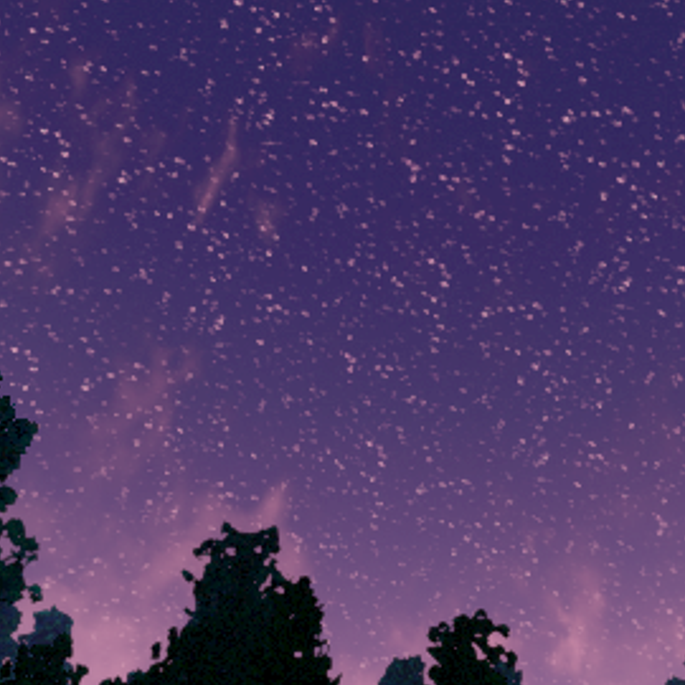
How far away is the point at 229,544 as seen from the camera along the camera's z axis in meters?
71.8

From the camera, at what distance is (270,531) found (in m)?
72.5

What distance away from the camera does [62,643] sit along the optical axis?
57.7 meters

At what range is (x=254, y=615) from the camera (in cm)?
6572
